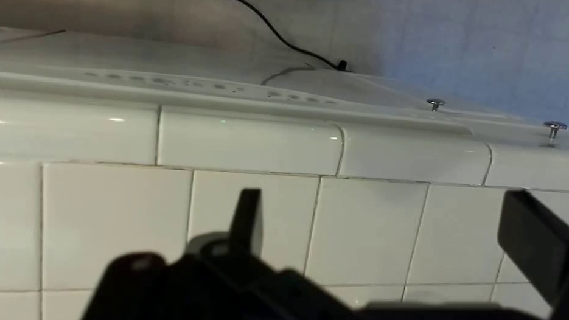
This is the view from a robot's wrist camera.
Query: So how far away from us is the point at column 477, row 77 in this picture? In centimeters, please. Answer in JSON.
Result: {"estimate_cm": 157.8}
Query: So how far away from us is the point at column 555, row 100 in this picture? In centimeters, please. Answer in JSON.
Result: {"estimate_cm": 169.0}
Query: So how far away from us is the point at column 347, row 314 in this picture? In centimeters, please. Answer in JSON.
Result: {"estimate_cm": 8.6}
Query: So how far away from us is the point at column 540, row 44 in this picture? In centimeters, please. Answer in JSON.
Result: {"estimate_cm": 159.3}
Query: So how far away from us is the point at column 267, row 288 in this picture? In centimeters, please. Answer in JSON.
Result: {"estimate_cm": 9.3}
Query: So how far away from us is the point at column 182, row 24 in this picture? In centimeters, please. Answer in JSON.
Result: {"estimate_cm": 129.5}
